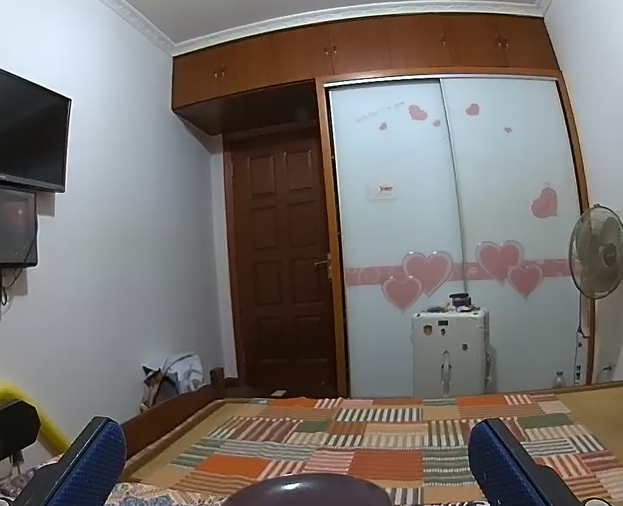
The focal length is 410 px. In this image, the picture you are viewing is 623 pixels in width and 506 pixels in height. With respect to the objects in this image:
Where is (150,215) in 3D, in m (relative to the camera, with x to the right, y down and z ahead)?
(-0.951, -0.241, 2.295)

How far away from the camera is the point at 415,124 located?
229.4 centimetres

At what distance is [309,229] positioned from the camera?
2988 millimetres

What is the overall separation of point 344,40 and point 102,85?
4.849 feet

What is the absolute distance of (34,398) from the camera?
1248 millimetres

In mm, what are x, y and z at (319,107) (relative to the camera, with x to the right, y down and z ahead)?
(55, -889, 2380)

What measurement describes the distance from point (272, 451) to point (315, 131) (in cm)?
249.5

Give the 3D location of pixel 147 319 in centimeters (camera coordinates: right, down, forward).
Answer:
(-92.2, 35.4, 213.7)

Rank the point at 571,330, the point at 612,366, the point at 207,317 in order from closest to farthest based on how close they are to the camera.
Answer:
the point at 612,366 < the point at 571,330 < the point at 207,317

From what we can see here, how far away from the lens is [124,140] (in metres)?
2.059

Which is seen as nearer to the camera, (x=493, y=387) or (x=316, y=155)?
(x=493, y=387)

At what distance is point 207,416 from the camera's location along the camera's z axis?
1331 mm

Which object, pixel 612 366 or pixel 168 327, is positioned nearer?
pixel 612 366

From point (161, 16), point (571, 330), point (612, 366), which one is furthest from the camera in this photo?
point (161, 16)

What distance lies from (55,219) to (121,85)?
3.157 feet

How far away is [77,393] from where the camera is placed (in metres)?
1.497

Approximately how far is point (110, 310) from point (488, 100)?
2412mm

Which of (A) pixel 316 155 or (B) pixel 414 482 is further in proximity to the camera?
(A) pixel 316 155

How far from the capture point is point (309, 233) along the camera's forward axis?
298.6 centimetres

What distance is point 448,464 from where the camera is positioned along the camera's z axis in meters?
0.846

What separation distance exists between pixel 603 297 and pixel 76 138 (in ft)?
8.561

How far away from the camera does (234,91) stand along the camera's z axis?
2503 mm

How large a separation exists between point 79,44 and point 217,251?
1.908m
